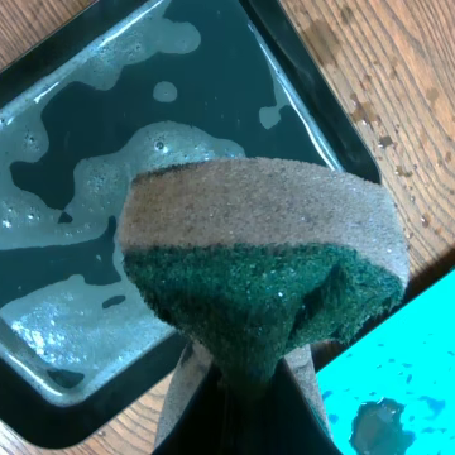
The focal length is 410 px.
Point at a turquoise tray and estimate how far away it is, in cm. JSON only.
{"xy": [417, 384], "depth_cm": 34.5}
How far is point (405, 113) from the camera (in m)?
0.297
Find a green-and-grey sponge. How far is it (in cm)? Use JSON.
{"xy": [260, 239], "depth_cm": 6.6}
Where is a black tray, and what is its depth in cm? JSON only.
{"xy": [56, 402], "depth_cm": 27.3}
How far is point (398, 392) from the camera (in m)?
0.342
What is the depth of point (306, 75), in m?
0.246
